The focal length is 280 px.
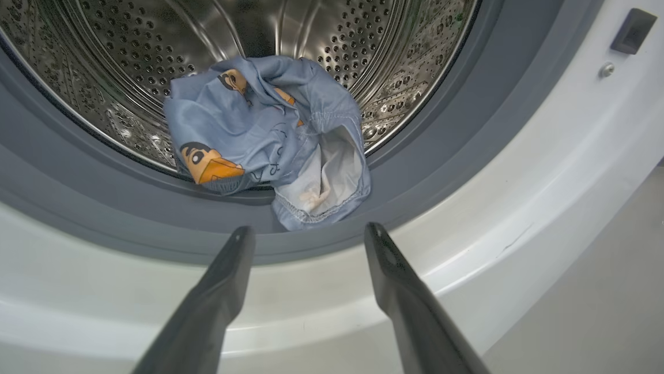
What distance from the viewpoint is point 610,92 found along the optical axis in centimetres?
17.1

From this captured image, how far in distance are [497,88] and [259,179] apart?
0.533 ft

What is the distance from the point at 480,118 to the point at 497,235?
9.7 centimetres

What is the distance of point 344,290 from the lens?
0.721 feet

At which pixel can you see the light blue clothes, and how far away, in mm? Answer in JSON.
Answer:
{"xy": [260, 125], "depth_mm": 216}

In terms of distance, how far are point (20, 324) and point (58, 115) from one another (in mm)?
124

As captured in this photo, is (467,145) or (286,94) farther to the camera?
(286,94)

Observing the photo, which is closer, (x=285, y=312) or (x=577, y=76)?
(x=577, y=76)

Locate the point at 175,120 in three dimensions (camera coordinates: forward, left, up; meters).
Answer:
(0.197, 0.114, 0.048)

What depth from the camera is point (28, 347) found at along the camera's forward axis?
0.462ft

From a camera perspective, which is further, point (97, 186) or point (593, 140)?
point (593, 140)

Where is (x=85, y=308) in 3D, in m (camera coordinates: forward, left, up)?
(0.157, 0.149, -0.074)

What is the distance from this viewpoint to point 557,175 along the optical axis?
0.199 metres

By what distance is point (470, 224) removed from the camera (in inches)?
8.33

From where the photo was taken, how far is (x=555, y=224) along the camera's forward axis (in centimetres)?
21.3

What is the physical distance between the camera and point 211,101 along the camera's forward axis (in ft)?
0.680

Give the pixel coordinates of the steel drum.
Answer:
(94, 68)

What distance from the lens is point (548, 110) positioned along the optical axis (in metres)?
0.170

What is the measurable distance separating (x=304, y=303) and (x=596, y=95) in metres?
0.239

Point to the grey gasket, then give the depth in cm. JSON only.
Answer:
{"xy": [37, 178], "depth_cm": 11.4}
